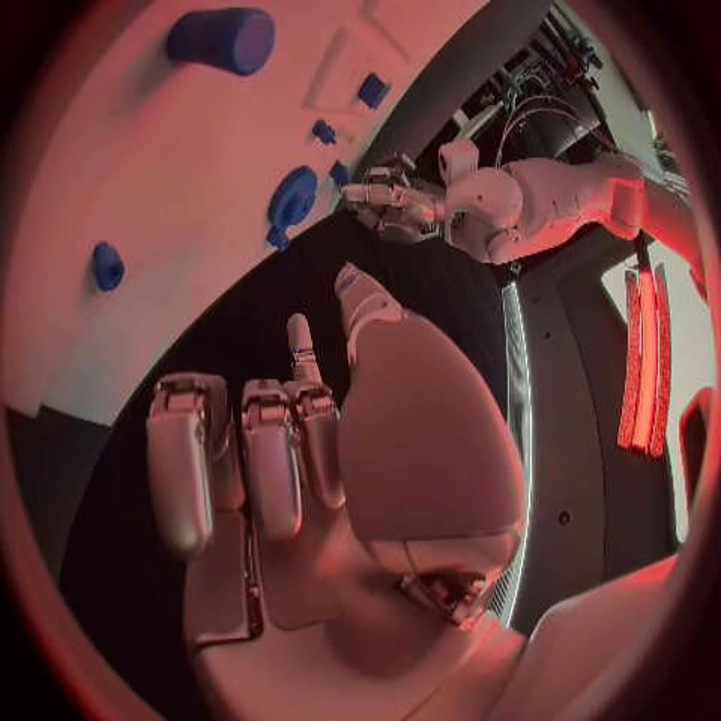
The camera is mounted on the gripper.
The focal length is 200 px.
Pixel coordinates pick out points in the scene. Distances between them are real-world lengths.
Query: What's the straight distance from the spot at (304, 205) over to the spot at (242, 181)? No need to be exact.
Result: 81 mm
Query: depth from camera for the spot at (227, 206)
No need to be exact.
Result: 116 mm
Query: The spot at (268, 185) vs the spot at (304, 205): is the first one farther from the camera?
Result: nope
